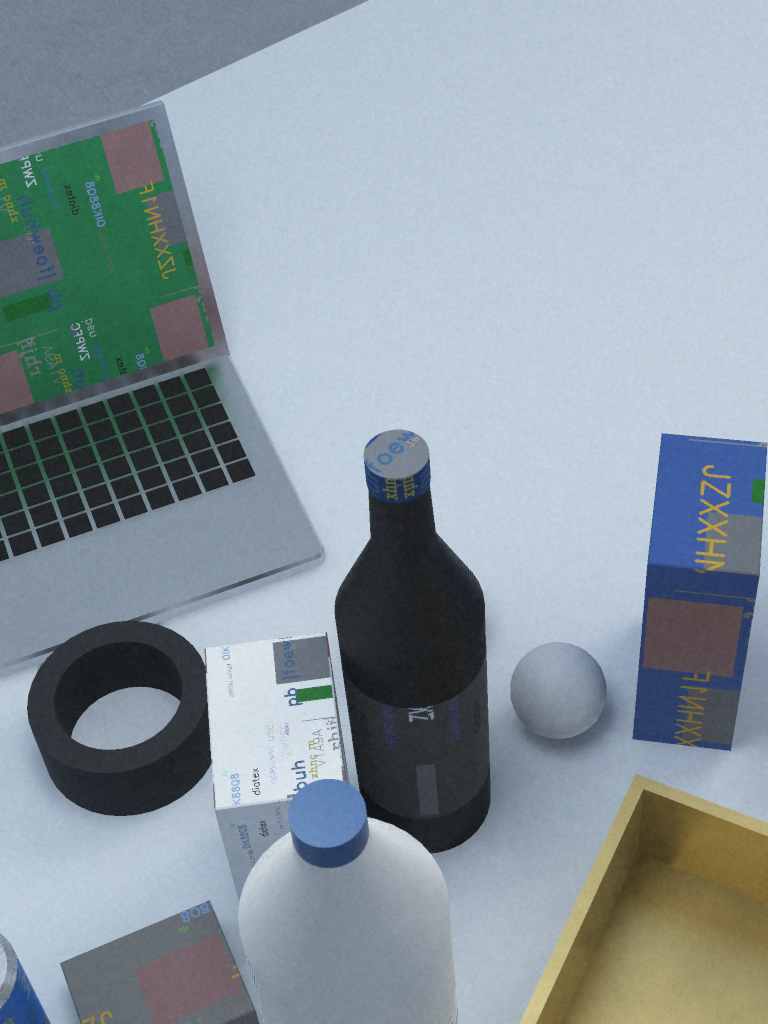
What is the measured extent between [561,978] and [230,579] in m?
0.359

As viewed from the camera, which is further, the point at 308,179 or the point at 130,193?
the point at 308,179

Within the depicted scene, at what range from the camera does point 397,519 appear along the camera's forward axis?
31.86 inches

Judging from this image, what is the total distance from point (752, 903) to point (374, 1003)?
0.338 m

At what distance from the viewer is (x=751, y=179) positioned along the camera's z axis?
4.463ft

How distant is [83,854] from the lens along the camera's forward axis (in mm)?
1016

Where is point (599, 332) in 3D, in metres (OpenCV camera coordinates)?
(0.155, -0.129, 1.263)

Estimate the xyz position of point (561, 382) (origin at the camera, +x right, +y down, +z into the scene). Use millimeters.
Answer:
(125, -91, 1234)

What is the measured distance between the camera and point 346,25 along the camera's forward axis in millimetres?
1524

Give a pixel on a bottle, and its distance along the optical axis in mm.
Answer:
[347, 919], 684 mm

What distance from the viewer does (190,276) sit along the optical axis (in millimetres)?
1222

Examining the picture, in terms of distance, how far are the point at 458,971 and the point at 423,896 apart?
265mm

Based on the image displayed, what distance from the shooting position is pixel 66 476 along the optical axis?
1189mm

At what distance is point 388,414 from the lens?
122.5 cm

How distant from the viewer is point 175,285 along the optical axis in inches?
48.08

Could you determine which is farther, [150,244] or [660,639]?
[150,244]

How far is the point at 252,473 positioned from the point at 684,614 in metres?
0.356

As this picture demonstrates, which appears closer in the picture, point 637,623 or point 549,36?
point 637,623
